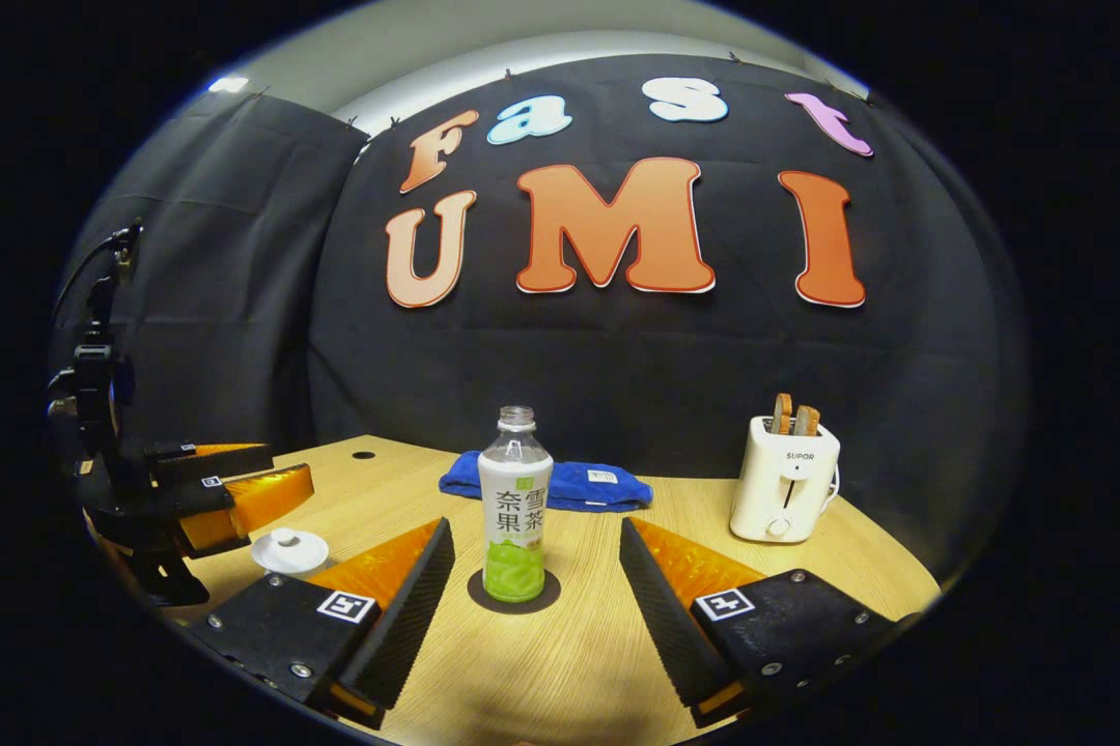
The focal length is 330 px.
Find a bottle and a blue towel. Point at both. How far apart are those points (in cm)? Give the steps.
Bottle: at (513, 507), depth ≈ 21.8 cm
Blue towel: at (584, 487), depth ≈ 45.6 cm
Offset across the image ≈ 11.6 cm
Depth offset = 45.6 - 21.8 = 23.8 cm
Distance = sqrt(offset across the image^2 + depth offset^2) = sqrt(11.6^2 + 23.8^2) = 26.5 cm
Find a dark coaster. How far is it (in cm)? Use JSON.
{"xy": [520, 607], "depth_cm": 22.4}
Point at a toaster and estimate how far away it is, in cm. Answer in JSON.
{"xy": [785, 478], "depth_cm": 26.0}
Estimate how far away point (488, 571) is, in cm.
23.2
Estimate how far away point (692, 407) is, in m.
0.488
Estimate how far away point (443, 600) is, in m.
0.229
